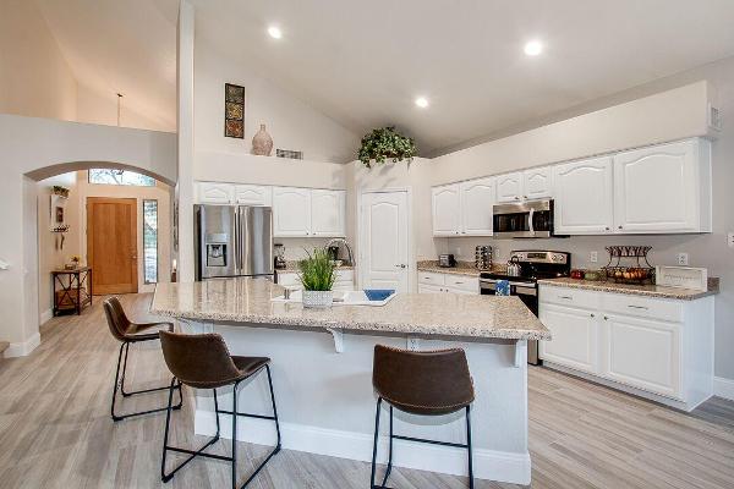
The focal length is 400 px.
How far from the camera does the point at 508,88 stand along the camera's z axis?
4.17m

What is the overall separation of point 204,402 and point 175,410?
1.95ft

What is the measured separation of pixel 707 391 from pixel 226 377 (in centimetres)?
364

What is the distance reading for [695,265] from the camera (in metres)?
3.30

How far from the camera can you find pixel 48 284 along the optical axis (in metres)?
6.30

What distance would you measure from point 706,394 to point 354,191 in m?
4.19

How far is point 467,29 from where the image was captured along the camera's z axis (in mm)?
3572

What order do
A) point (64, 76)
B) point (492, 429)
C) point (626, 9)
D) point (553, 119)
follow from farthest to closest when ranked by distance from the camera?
point (64, 76)
point (553, 119)
point (626, 9)
point (492, 429)

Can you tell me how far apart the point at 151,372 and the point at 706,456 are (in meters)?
4.44

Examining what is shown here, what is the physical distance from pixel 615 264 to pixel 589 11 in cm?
222

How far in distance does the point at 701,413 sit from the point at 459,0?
12.1ft

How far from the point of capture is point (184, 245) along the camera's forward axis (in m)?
4.52

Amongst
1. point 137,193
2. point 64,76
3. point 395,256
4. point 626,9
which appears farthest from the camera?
point 137,193

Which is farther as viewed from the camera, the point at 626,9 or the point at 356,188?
the point at 356,188

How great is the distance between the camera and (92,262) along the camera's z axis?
904 cm

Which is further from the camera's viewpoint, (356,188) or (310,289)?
(356,188)

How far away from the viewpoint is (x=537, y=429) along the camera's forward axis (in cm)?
267

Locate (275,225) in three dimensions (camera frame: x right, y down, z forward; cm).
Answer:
(-123, -26, 539)

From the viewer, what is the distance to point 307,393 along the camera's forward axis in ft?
7.89

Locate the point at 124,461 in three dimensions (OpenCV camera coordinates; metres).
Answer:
(-1.44, 1.29, 2.37)

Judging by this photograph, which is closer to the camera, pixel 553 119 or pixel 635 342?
pixel 635 342

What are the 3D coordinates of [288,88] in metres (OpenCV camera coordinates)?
(-1.12, -2.22, 5.69)

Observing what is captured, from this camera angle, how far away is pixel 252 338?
251 centimetres
